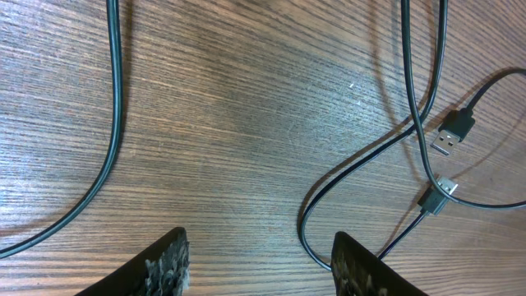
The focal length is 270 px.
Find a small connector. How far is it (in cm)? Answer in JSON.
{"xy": [459, 122], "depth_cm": 17.4}
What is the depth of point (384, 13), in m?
0.130
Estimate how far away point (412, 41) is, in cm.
14.4
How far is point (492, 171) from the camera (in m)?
0.231
